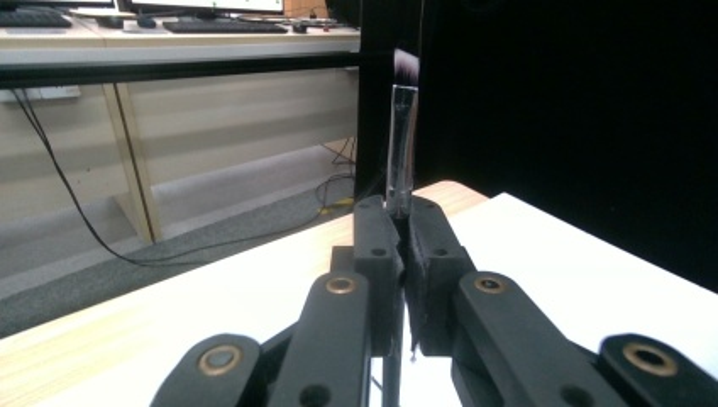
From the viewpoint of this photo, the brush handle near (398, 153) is ninety-two millimetres away.
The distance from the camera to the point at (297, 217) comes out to one thousand seven hundred nineteen millimetres.
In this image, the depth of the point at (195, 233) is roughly one thousand five hundred thirty-two millimetres.
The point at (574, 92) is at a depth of nine hundred twenty-four millimetres.
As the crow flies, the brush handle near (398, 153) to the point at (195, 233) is one thousand six hundred five millimetres.
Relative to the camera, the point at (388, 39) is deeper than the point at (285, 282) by eight hundred thirteen millimetres.
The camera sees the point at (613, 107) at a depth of eight hundred sixty-one millimetres.
